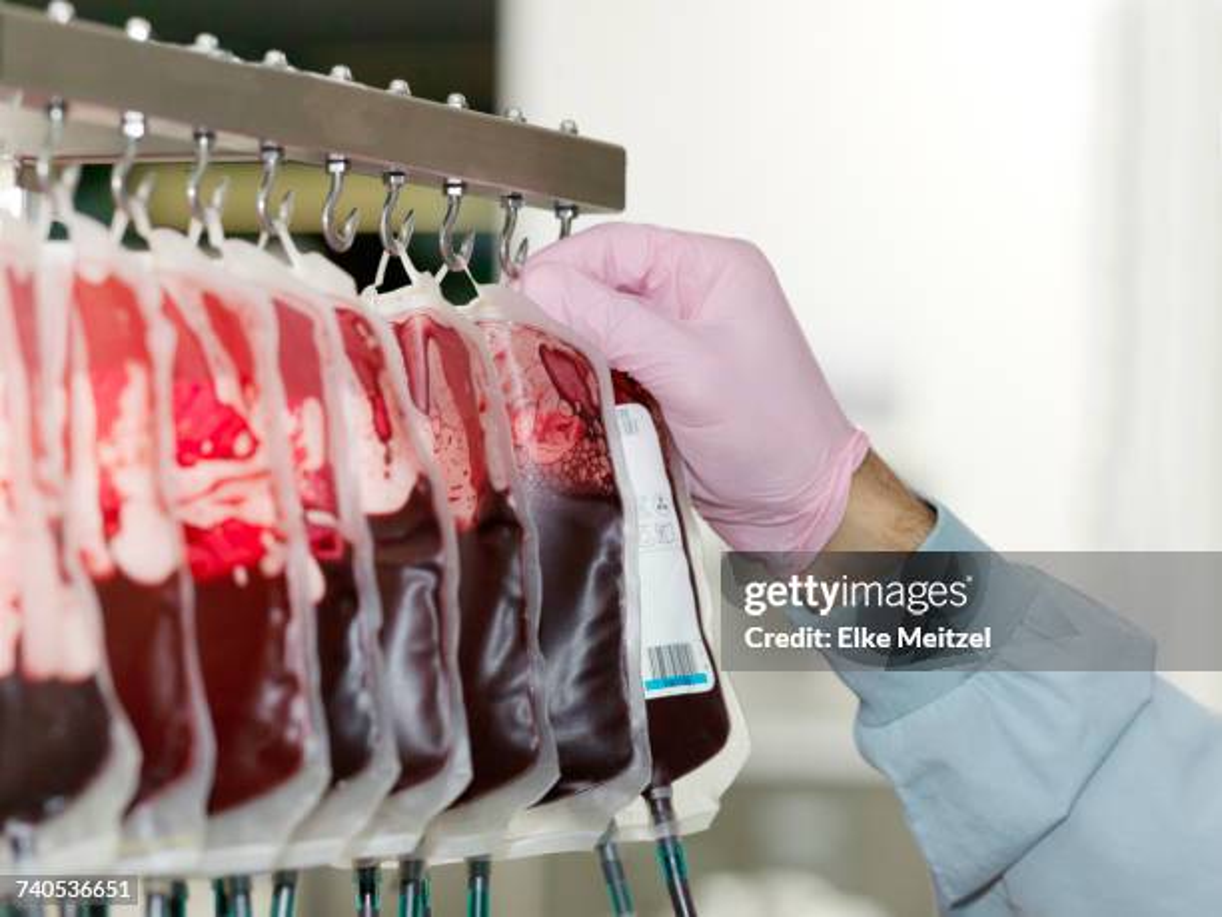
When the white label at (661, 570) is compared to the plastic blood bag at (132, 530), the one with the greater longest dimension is the plastic blood bag.
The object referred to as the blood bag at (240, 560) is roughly 180 mm long.
